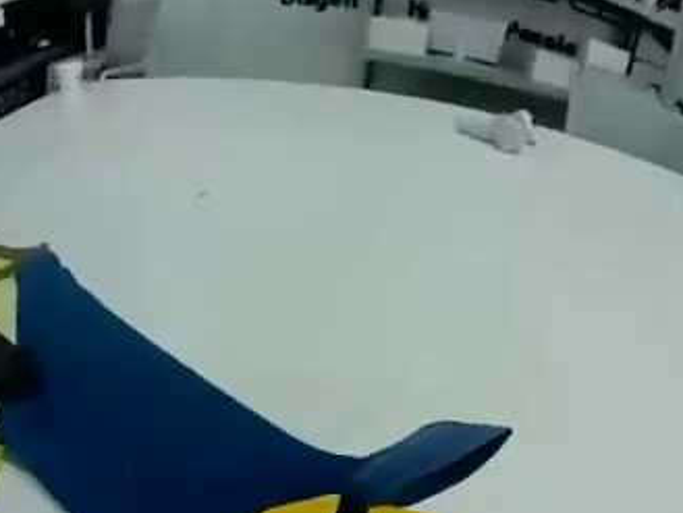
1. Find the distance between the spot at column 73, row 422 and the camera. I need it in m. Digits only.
0.218
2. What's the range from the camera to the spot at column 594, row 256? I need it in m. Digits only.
0.449
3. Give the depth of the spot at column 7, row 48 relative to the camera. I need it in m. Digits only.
1.913
